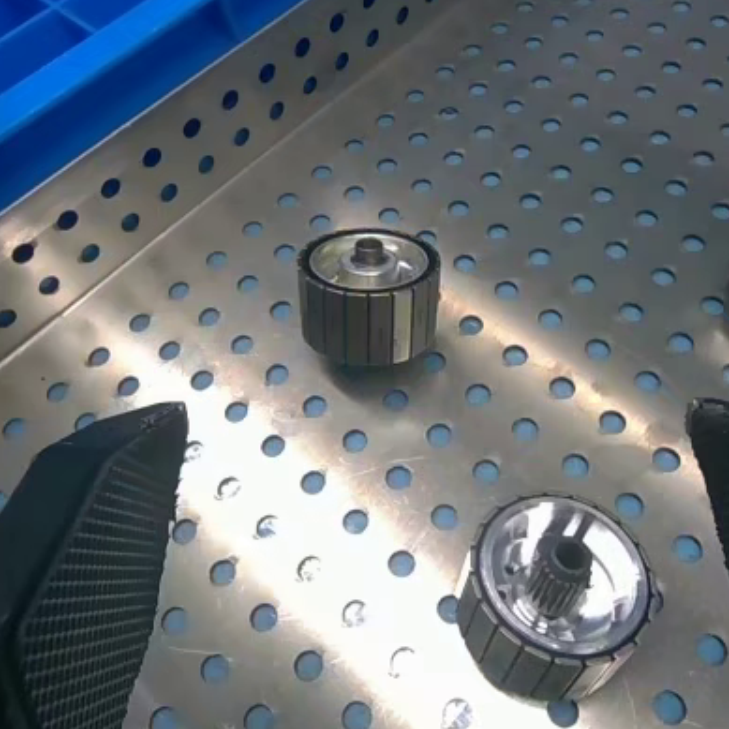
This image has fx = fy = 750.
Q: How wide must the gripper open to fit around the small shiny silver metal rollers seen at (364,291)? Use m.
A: 0.036 meters
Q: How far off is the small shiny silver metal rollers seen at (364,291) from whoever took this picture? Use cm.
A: 18.6 centimeters
